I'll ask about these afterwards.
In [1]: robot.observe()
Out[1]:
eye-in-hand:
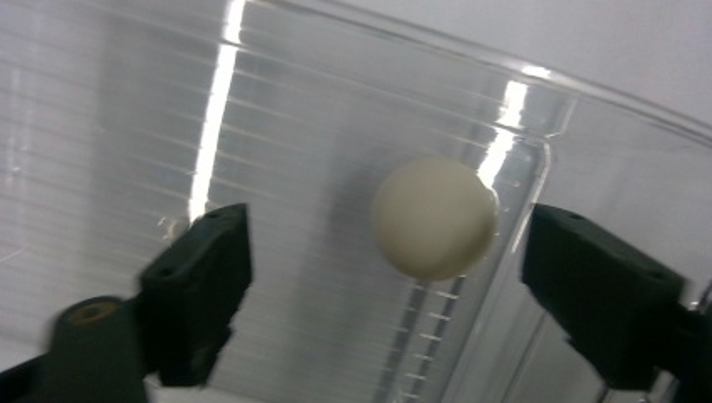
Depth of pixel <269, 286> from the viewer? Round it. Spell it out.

sixteen centimetres

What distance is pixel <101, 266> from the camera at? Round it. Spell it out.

sixteen centimetres

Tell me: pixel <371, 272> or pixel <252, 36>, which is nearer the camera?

pixel <252, 36>

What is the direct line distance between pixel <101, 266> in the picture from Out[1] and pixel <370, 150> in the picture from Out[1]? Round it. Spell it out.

thirteen centimetres

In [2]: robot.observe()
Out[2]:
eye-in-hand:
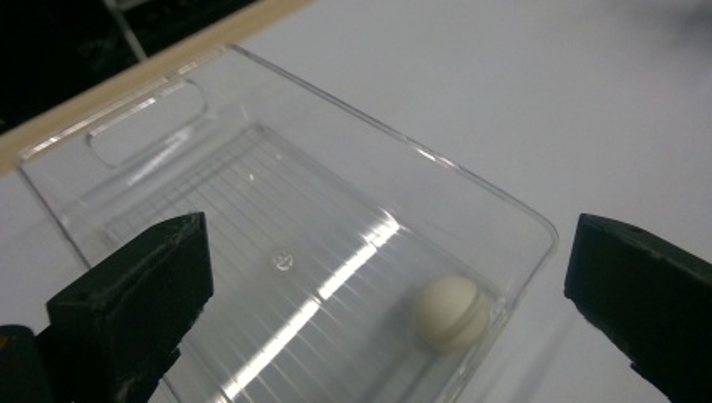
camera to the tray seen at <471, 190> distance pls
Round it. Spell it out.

twenty-eight centimetres

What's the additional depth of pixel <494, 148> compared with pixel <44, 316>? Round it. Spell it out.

six centimetres

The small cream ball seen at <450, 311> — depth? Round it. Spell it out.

eighteen centimetres

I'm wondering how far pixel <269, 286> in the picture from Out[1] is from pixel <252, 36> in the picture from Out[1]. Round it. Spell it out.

ten centimetres

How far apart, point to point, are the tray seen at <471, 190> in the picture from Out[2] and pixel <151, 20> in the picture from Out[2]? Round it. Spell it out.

two hundred two centimetres

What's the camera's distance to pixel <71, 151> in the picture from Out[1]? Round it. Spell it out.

fifteen centimetres

